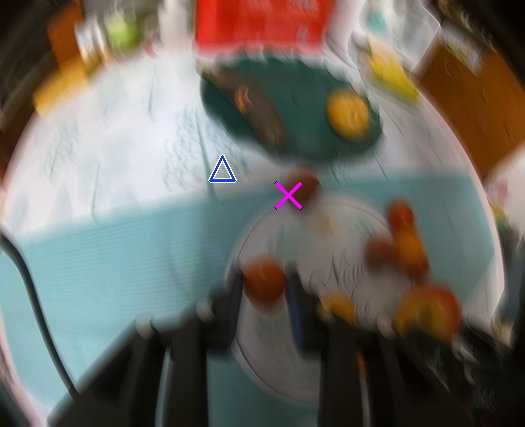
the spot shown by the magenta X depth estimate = 172 millimetres
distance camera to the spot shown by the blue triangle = 186 millimetres
